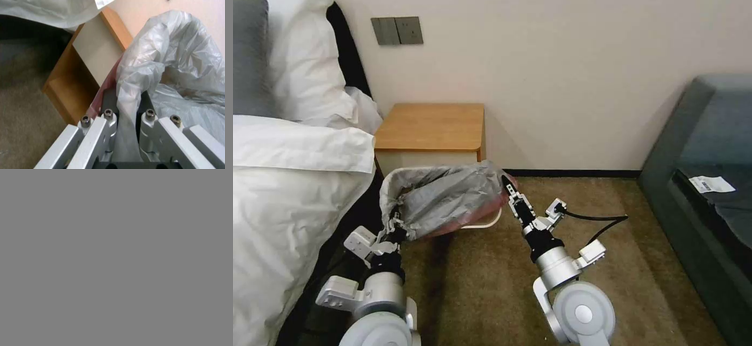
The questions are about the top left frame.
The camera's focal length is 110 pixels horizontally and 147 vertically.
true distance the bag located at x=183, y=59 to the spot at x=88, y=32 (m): 0.376
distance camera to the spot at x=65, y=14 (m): 0.310
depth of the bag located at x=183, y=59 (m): 0.136
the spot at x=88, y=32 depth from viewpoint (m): 0.442
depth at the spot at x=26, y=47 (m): 0.620
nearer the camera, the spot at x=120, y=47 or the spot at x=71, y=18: spot at x=71, y=18
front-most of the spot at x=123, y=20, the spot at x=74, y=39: spot at x=74, y=39
